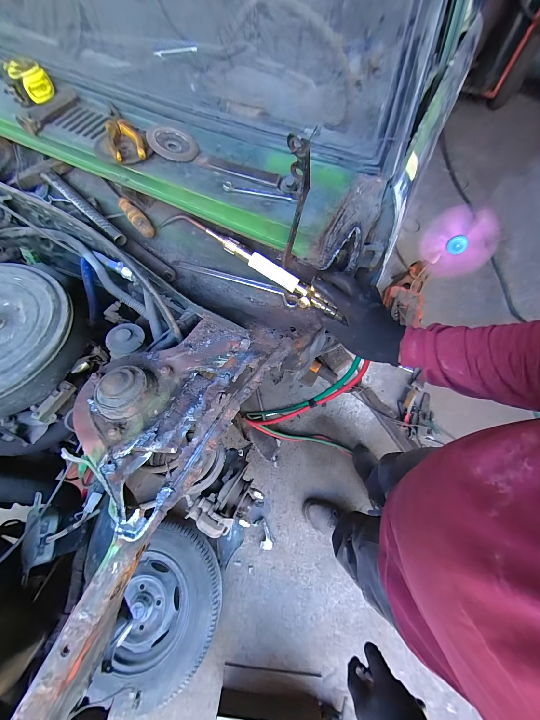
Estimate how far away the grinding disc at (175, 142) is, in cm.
45.3
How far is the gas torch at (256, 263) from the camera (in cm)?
52.0
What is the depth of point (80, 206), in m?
0.470
